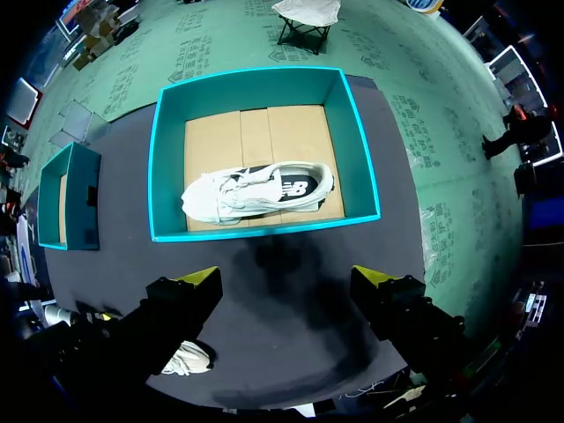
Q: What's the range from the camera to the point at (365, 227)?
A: 0.410 m from the camera.
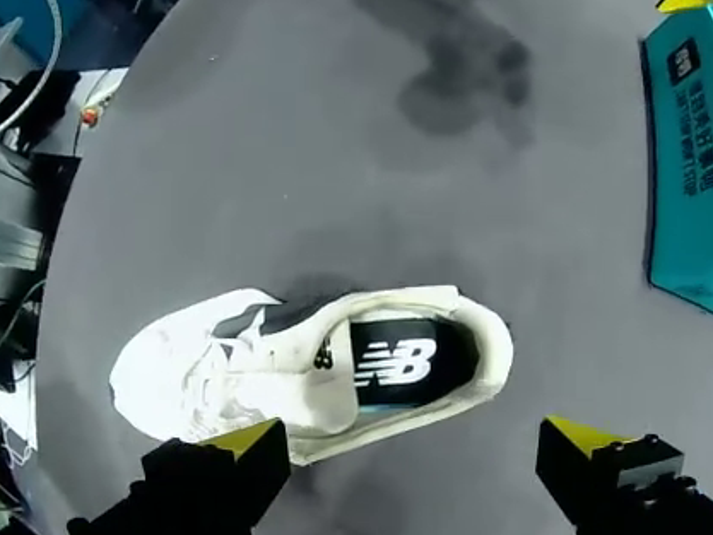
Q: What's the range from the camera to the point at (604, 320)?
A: 0.266 m from the camera.
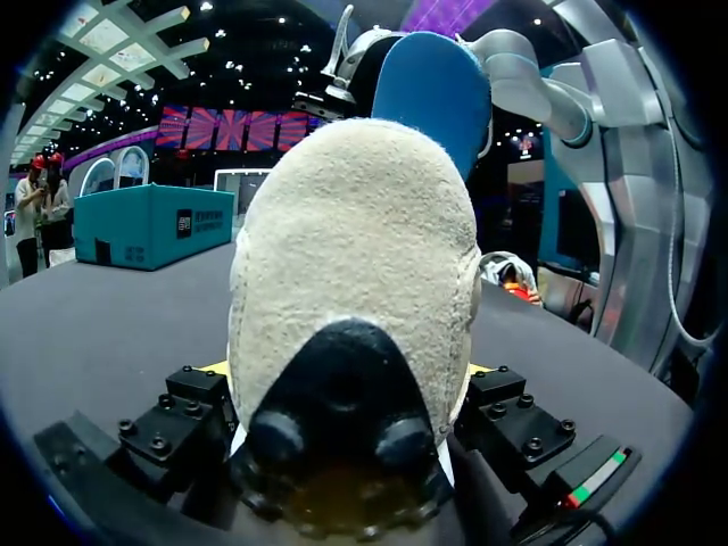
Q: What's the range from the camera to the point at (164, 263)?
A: 0.317 m from the camera.
